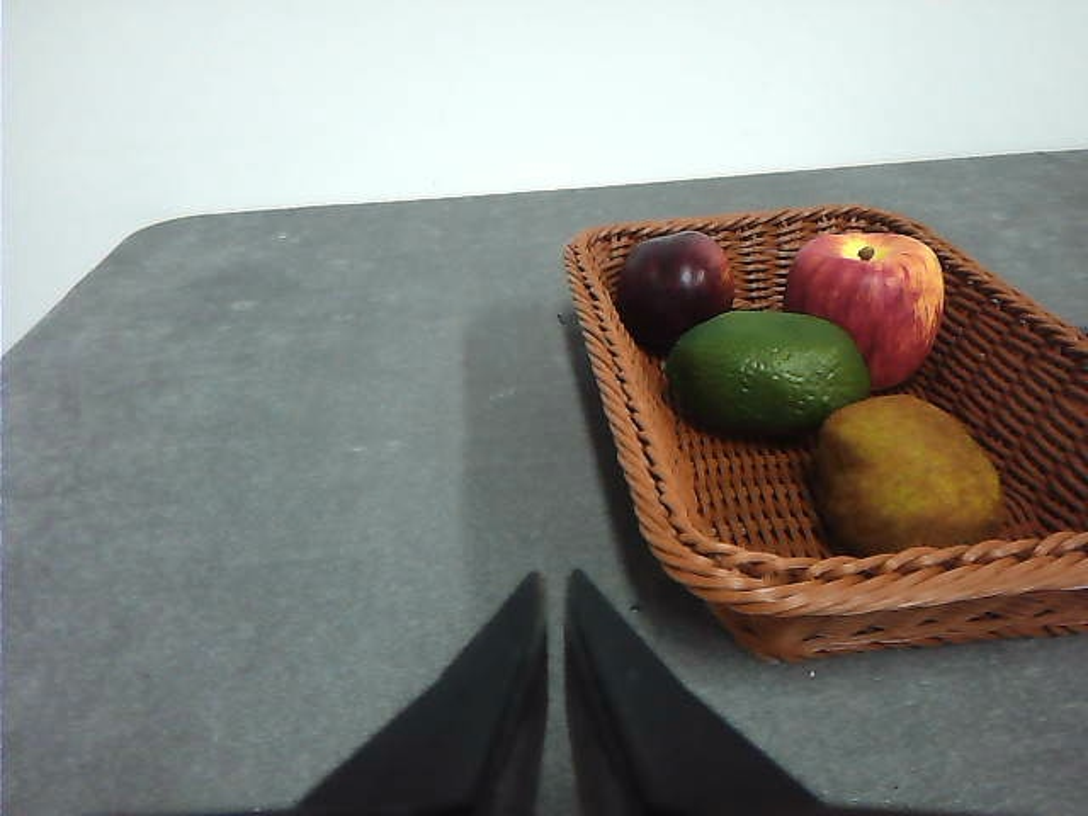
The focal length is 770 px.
| farther of the dark red fruit at pixel column 675, row 283 and the brown wicker basket at pixel column 748, row 563 | The dark red fruit. |
| the red-yellow apple at pixel column 871, row 294 → the brown wicker basket at pixel column 748, row 563 length | 17.8 centimeters. |
| the green fruit at pixel column 765, row 368 size along longest axis | 8.5 centimeters. |
| gripper opening for the green fruit at pixel column 765, row 368 | 5.5 centimeters. |
| camera depth of the golden fruit at pixel column 901, row 475 | 25.4 centimeters. |
